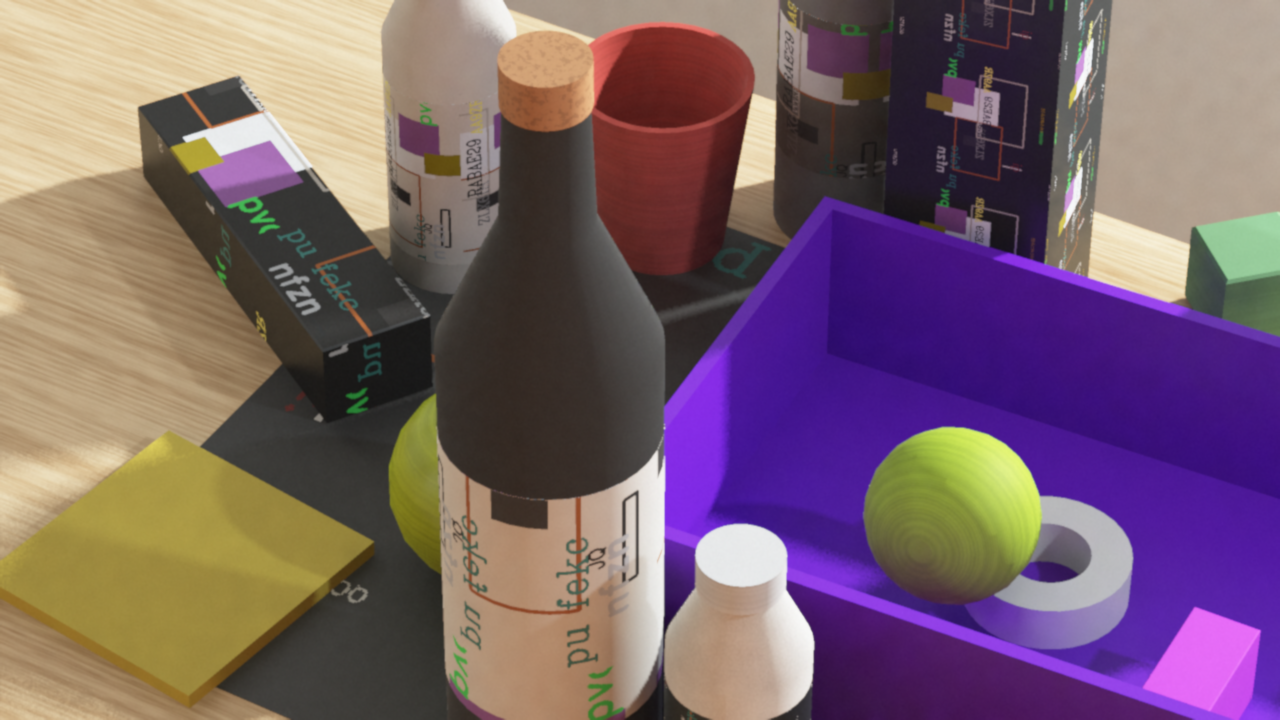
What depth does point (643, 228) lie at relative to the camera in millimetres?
1753

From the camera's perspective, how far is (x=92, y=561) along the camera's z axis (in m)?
1.63

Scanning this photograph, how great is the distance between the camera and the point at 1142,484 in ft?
5.49

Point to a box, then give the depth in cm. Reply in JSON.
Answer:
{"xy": [286, 249], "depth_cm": 172.4}

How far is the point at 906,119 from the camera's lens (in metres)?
1.66

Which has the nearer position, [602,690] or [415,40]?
[602,690]

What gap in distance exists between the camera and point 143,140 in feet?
5.91

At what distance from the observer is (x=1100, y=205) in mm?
2250

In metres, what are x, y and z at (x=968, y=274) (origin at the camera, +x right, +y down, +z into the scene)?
(0.124, -0.032, 1.672)

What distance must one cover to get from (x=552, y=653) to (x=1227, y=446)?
0.31 m

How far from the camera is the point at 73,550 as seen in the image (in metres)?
1.64

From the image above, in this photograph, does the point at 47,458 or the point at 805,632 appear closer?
the point at 805,632

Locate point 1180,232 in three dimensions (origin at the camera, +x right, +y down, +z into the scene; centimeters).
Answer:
(27.3, -6.4, 223.3)

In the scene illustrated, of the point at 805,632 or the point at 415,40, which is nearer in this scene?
the point at 805,632

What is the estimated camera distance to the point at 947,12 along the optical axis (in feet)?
5.32

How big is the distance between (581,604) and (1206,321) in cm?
29.3

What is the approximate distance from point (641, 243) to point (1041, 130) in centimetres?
19.6

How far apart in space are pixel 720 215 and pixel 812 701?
273 millimetres
